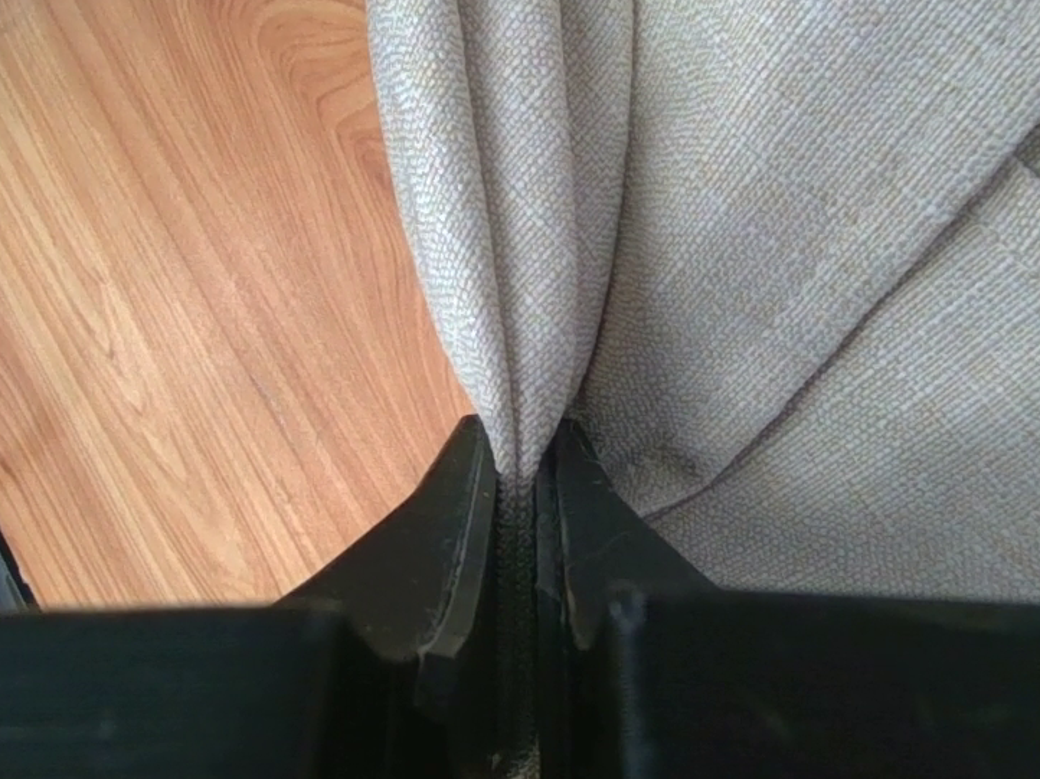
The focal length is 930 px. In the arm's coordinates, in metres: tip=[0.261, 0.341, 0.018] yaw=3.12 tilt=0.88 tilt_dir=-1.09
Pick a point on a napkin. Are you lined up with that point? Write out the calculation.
Napkin: pixel (949, 144)
Going straight down, the gripper lands at: (536, 430)
Gap right in the picture: about 0.062 m
Gap up in the picture: about 0.045 m
Picture right, in the arm's axes = (cos(yaw), sin(yaw)) = (cos(3.12), sin(3.12)) = (-1.000, 0.022)
Picture up, in the arm's axes = (-sin(yaw), cos(yaw)) = (-0.022, -1.000)
Move = gap right * picture right + gap up * picture up = 0.062 * (-1.000, 0.022) + 0.045 * (-0.022, -1.000) = (-0.063, -0.044) m
Target = tip + move = (0.261, 0.341) + (-0.063, -0.044) = (0.198, 0.297) m
Length of the move = sqrt((-0.063)^2 + (-0.044)^2) = 0.077 m
Lined up (within 0.02 m)? 0.077 >= 0.02, so no
